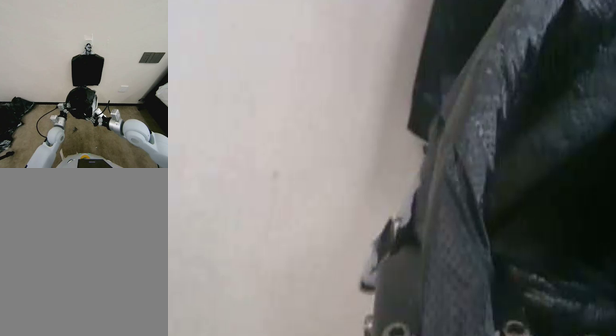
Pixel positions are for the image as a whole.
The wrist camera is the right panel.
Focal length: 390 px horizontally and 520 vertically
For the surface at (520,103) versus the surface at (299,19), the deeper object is the surface at (299,19).
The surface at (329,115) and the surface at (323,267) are 13.2 centimetres apart.
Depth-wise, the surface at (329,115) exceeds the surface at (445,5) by 7.6 centimetres.
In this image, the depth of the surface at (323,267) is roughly 43.3 centimetres.
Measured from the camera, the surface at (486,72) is 11.9 centimetres away.
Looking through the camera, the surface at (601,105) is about 12.5 centimetres away.
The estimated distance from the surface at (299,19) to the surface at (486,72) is 27.7 centimetres.
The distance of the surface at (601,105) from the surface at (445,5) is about 20.6 centimetres.
